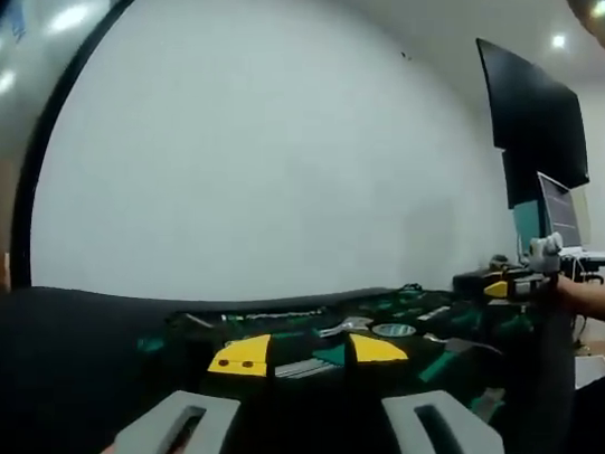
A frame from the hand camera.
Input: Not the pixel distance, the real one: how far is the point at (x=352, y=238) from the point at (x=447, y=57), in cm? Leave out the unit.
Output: 179.2
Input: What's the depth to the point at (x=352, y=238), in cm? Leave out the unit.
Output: 82.2
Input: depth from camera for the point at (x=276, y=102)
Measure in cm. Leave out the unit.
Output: 72.1
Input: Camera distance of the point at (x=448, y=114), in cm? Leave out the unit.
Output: 137.7
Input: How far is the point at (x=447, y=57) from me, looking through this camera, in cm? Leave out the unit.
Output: 127.6
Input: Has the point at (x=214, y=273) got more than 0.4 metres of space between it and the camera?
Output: Yes
